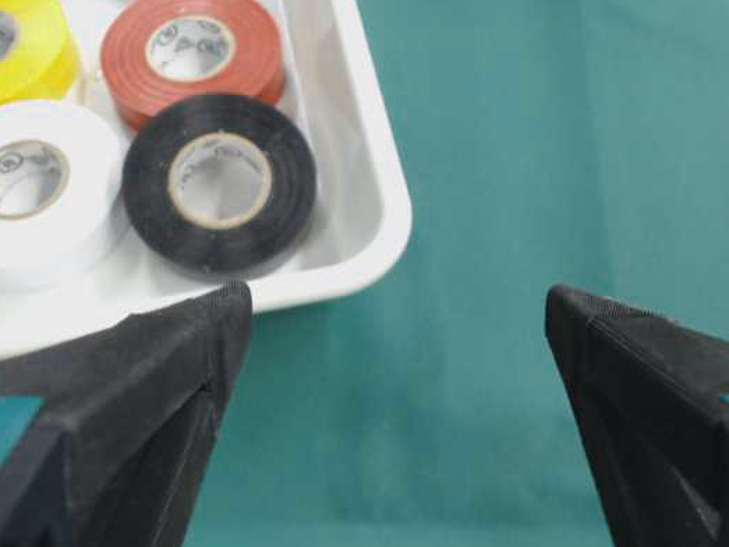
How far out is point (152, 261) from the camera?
33.7 cm

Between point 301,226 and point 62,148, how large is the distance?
0.329 feet

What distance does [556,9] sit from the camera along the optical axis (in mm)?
404

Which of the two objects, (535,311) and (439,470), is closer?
(439,470)

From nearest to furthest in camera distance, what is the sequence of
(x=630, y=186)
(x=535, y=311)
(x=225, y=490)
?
(x=225, y=490)
(x=535, y=311)
(x=630, y=186)

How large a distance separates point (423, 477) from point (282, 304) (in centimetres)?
7.5

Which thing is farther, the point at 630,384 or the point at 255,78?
the point at 255,78

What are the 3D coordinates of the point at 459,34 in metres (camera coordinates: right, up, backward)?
(0.042, 0.107, -0.396)

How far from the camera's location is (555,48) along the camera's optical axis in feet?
1.284

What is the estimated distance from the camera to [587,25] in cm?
39.8

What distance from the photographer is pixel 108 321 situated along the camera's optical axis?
0.281 meters

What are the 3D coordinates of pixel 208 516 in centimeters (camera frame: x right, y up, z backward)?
(-5.1, -7.9, -29.0)

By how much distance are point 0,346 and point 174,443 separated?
0.541ft

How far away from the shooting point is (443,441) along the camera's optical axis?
11.90 inches

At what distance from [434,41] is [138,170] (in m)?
0.150

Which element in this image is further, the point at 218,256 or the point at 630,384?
the point at 218,256

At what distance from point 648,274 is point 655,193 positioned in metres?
0.038

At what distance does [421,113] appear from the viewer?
0.374 meters

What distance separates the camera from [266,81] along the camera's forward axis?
35.7 cm

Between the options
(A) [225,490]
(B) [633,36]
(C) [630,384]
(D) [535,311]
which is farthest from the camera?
(B) [633,36]

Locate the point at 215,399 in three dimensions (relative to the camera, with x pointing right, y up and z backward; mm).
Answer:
(-25, -21, -149)

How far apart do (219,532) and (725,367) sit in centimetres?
21.5

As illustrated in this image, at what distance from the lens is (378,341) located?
1.054ft
